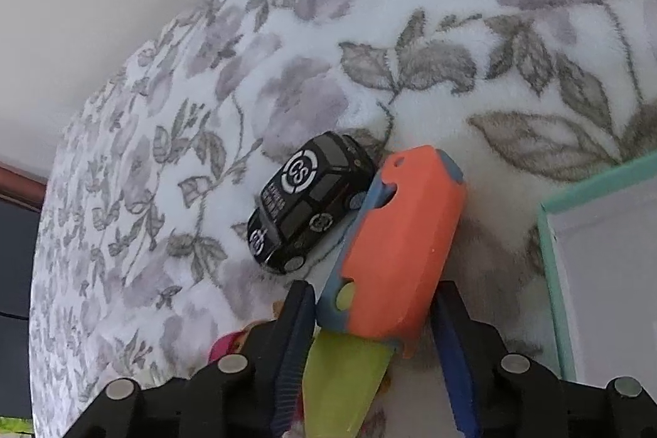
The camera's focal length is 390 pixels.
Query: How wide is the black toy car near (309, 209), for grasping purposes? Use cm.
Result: 3cm
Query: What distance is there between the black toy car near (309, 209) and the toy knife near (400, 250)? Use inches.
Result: 2in
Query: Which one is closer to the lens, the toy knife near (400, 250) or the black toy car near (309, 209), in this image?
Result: the toy knife
